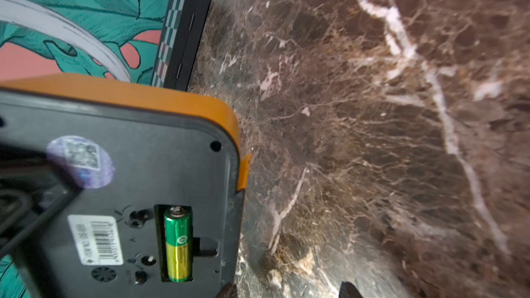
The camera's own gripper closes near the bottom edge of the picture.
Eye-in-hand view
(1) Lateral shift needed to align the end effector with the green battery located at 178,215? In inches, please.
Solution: About 2.0 inches left.
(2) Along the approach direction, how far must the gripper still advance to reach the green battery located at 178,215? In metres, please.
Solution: The green battery located at 178,215 is 0.017 metres ahead.
